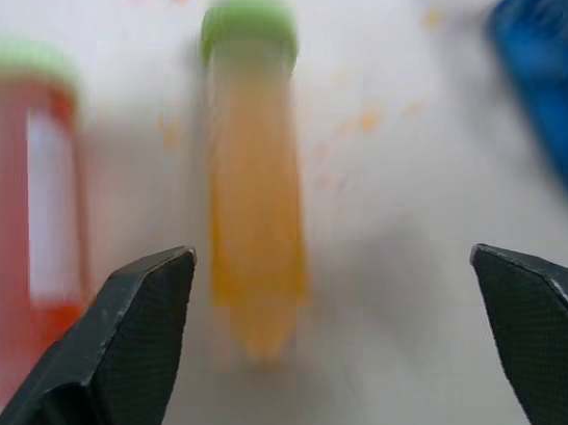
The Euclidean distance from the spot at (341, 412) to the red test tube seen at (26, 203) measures 0.111 m.
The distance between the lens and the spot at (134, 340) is 0.067 m.
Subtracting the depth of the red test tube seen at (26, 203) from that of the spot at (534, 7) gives 0.030 m.
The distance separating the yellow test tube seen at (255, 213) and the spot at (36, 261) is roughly 0.066 m.
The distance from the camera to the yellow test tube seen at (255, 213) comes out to 0.131 m.
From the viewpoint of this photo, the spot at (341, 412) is 0.111 m away.
